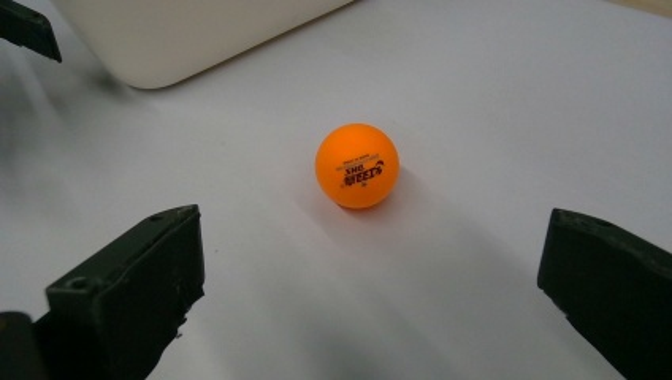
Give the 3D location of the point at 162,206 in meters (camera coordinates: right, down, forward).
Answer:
(-0.093, 0.009, 0.184)

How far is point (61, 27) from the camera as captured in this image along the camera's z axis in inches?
12.32

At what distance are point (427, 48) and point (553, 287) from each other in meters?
0.22

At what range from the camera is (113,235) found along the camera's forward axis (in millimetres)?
175

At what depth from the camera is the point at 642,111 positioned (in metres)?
0.20

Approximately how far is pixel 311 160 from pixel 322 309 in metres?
0.09

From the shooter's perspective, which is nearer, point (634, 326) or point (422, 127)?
point (634, 326)

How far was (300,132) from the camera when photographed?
8.38 inches

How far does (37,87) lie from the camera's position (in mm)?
258

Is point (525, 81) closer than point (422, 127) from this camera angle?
No

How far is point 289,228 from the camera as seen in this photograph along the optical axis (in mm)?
171

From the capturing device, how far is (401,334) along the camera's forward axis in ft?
0.45

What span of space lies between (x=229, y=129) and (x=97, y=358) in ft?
0.60

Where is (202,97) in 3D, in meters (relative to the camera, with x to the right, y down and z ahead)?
(-0.093, -0.065, 0.240)

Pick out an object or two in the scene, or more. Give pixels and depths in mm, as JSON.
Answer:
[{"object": "ball", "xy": [357, 167], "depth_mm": 148}]

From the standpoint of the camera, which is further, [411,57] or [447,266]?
[411,57]

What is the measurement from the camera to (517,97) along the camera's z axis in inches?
8.68

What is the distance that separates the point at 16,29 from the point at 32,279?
0.14 meters
